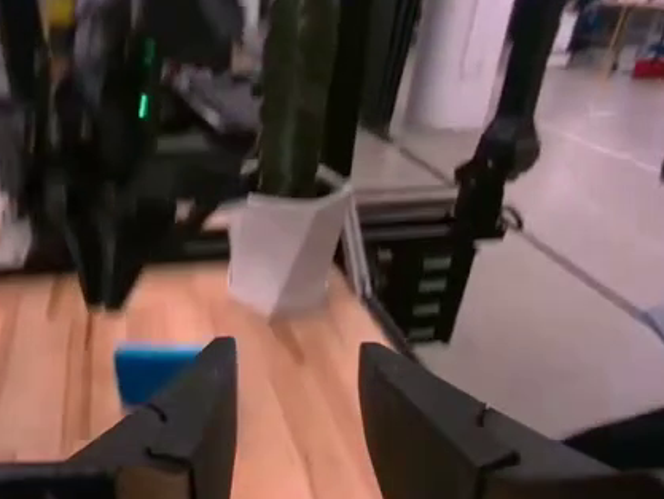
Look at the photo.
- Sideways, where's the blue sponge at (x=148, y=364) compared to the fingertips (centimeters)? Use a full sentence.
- Compared with the fingertips, the blue sponge at (x=148, y=364) sits off to the side by 10 centimeters left.
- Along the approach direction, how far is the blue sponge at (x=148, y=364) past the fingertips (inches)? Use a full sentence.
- The remaining forward travel before the fingers are even with the blue sponge at (x=148, y=364) is 11 inches.
